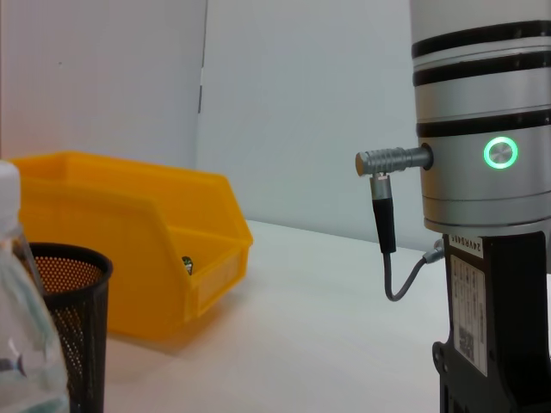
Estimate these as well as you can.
How far does the point at x=139, y=182 lie from the point of view of this shot?
=> Approximately 0.533 meters.
Estimate depth: the point at x=171, y=53.
=> Approximately 0.737 meters.
i need the depth for the point at x=390, y=342
=> Approximately 0.476 meters.
